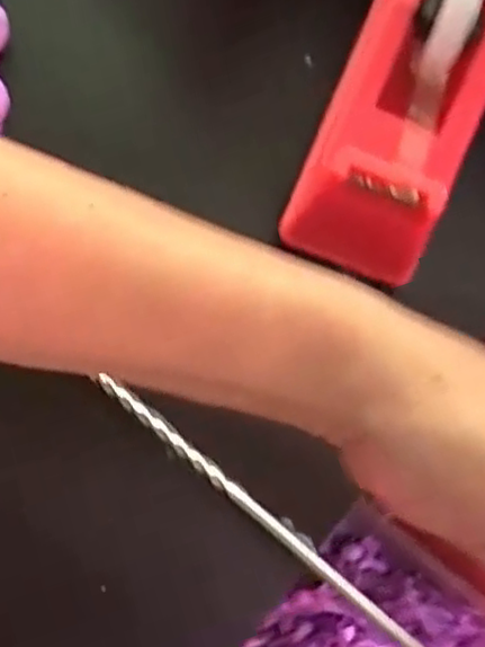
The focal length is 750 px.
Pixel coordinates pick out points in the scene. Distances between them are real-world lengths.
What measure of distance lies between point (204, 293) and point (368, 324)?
0.05 metres

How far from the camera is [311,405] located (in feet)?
0.73

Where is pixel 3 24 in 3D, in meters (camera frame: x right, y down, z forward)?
(-0.118, -0.148, 0.359)

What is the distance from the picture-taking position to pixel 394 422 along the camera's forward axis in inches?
8.28

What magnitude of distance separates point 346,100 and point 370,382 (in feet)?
0.51

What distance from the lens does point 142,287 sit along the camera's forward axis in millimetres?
209

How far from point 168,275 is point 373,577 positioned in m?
0.53

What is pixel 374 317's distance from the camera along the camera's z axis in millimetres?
217

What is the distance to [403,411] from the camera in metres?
0.21

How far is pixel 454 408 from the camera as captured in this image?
0.672 ft

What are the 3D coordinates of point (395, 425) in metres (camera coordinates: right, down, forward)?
(0.041, 0.028, 0.211)

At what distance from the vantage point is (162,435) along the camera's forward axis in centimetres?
31.4

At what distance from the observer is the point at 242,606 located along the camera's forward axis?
303 mm

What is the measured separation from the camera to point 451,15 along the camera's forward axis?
0.31 meters

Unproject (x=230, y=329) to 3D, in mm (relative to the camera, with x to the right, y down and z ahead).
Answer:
(-4, 2, 215)
